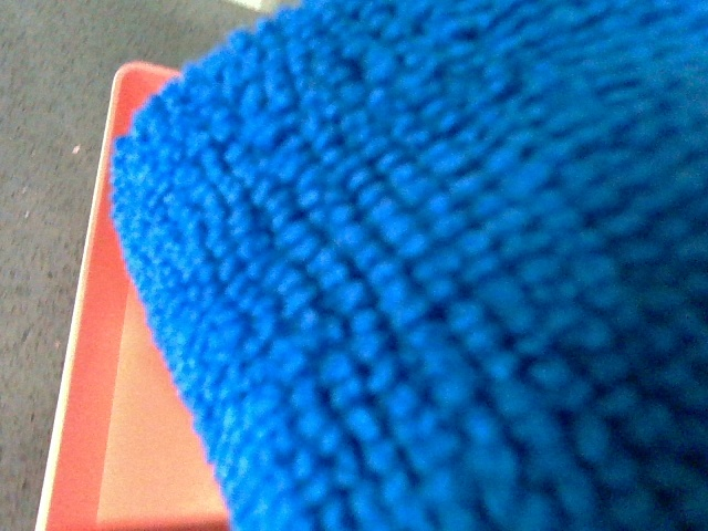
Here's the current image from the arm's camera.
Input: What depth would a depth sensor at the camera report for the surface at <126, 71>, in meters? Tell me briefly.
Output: Seen from the camera, the surface at <126, 71> lies at a depth of 0.22m.
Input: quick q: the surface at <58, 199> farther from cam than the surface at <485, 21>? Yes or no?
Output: yes
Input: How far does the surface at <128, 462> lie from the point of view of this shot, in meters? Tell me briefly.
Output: In this image, the depth of the surface at <128, 462> is roughly 0.28m.
